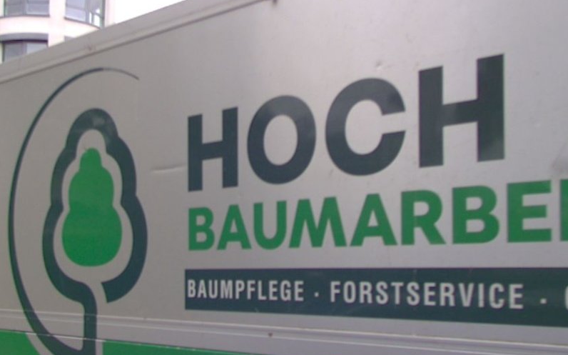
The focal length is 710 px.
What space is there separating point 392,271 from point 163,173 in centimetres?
80

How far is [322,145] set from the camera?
1.41 metres

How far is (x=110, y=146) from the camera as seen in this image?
2008 mm

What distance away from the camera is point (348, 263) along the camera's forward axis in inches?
54.1

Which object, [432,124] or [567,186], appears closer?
[567,186]

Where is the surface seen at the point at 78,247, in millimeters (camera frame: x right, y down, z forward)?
(-620, 205, 2093)

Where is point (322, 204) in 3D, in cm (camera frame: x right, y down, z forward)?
(7, 5, 139)

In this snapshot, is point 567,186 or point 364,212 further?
point 364,212

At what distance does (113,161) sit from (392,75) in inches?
33.4

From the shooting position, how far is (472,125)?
52.8 inches

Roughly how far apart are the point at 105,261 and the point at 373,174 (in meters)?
1.03

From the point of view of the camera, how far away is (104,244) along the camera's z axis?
6.91 ft

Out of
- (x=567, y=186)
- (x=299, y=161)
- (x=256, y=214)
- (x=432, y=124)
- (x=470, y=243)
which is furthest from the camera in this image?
(x=299, y=161)

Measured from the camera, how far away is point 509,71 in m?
1.31

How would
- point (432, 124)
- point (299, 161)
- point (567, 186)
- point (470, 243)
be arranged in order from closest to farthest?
point (567, 186), point (432, 124), point (470, 243), point (299, 161)

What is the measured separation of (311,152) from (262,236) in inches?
8.6

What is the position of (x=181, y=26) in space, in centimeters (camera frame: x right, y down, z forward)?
(-23, -32, 159)

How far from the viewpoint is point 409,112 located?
1283 mm

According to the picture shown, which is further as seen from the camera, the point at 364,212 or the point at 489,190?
the point at 364,212

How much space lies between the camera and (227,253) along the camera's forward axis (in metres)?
1.54

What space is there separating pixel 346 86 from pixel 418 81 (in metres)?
0.14

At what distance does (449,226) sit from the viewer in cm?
132

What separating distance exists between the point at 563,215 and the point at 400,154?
30 cm
